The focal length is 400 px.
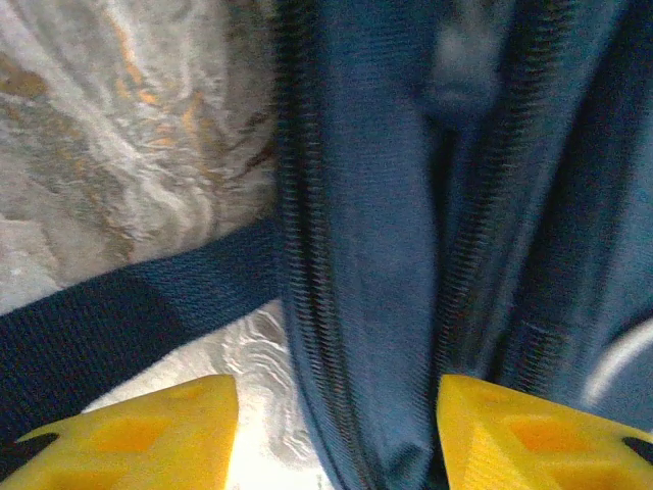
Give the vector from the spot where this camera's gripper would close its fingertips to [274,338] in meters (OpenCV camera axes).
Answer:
(-0.017, -0.006, 0.031)

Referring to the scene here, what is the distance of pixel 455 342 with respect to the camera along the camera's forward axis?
10.2 cm

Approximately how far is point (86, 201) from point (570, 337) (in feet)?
0.37

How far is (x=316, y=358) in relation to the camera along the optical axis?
9.9 cm

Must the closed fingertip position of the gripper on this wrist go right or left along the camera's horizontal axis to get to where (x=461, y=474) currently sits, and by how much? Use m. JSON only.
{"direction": "right", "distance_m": 0.025}

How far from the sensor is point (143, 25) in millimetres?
76

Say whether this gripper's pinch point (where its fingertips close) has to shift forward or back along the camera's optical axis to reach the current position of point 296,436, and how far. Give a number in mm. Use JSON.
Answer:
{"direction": "forward", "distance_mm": 57}

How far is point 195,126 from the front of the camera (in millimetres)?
88

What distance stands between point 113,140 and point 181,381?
65 mm

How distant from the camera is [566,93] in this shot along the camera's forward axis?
81 mm

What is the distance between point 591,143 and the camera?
0.281 ft

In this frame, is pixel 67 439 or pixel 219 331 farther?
pixel 219 331

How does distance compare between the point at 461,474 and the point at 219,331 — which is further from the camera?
the point at 219,331

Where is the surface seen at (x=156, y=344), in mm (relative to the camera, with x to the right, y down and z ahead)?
(-41, 24, 97)

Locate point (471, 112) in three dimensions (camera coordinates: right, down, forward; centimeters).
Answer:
(3.1, -2.8, 8.4)

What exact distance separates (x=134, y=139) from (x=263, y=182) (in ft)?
0.11

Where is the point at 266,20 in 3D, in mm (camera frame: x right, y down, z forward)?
(-13, -50, 89)

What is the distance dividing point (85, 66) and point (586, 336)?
121 mm

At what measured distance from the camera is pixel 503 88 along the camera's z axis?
0.08m

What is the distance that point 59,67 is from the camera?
7.0 cm

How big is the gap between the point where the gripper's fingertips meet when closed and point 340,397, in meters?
0.01

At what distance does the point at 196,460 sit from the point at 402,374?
5.3 centimetres

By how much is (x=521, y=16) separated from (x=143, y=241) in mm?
92

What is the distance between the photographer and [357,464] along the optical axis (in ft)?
0.37

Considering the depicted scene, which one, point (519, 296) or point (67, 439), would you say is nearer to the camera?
point (67, 439)
